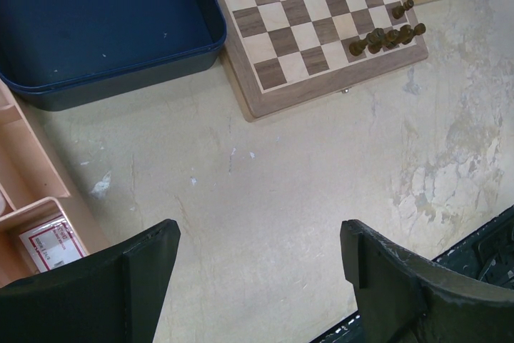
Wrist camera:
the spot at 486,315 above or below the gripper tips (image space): below
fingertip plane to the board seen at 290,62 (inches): 9.7
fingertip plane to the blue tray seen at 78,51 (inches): 7.8
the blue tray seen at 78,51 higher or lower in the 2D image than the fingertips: higher
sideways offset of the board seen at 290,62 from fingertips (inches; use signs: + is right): +0.8
